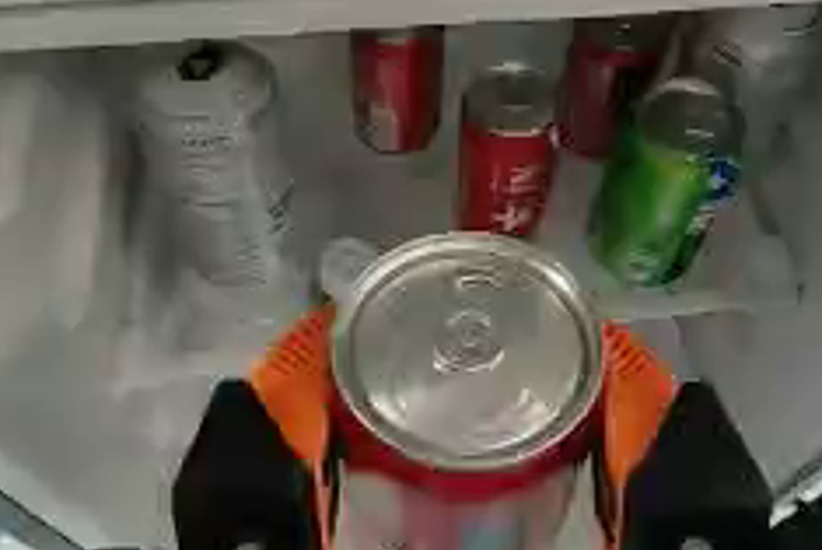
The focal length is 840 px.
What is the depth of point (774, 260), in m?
0.51
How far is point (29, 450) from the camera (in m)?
0.33
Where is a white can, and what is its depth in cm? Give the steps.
Pixel: (204, 106)
Opposite edges: (151, 178), (283, 156)
Apparent span = √((283 - 151)² + (178 - 156)²) = 134 px
True span ≈ 6.0 cm
Depth = focal length · true span / apparent span = 840 · 6.0 / 134 = 37.6 cm
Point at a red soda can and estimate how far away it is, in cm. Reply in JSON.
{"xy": [617, 54], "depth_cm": 47.3}
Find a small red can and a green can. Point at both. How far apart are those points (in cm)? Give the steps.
Small red can: pixel (508, 141), depth ≈ 42.9 cm
Green can: pixel (669, 176), depth ≈ 41.2 cm
Gap across the image ≈ 8.1 cm
Depth gap = 42.9 - 41.2 = 1.7 cm
Total distance = √(gap across the image² + depth gap²) = √(8.1² + 1.7²) = 8.3 cm
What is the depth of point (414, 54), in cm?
47.4
